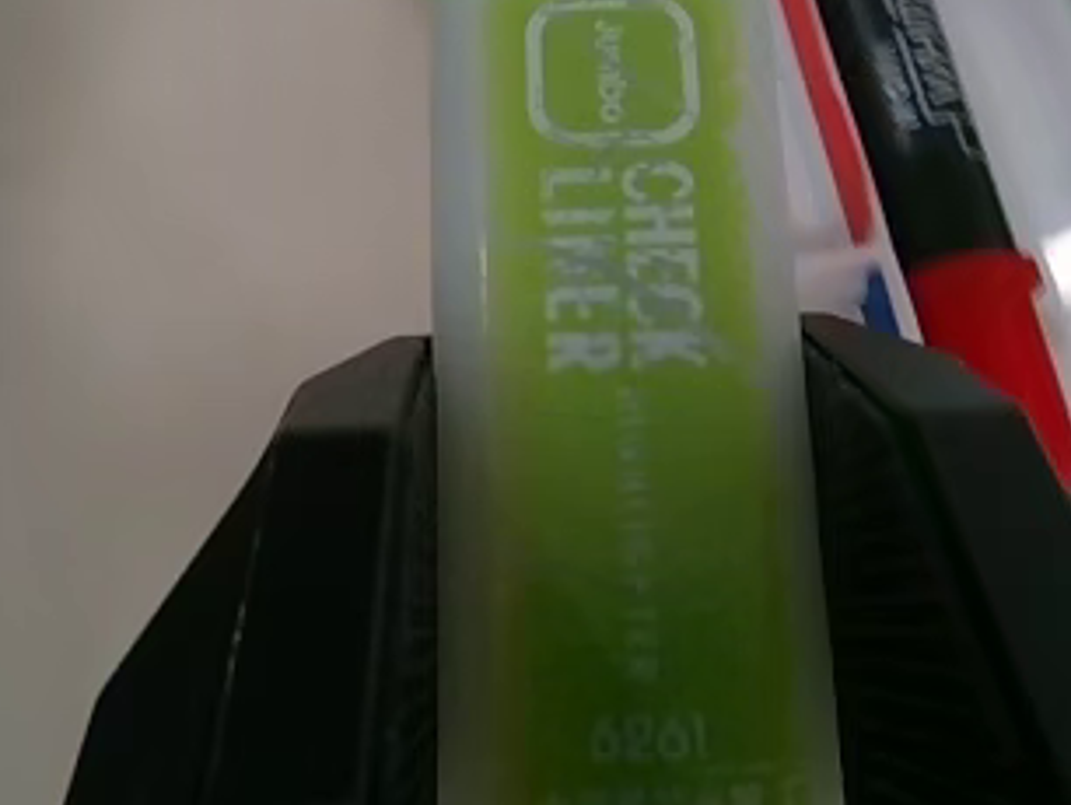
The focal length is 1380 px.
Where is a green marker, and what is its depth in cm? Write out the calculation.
Location: (638, 799)
Edges: (440, 302), (793, 299)
Size in the image = sqrt((793 - 440)^2 + (302 - 299)^2) = 353 px
Actual size: about 2.2 cm
Depth = focal length * actual size / size in the image = 1380 * 2.2 / 353 = 8.6 cm
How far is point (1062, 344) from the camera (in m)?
0.18
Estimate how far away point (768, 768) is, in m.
0.08
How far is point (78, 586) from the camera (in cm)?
17.7
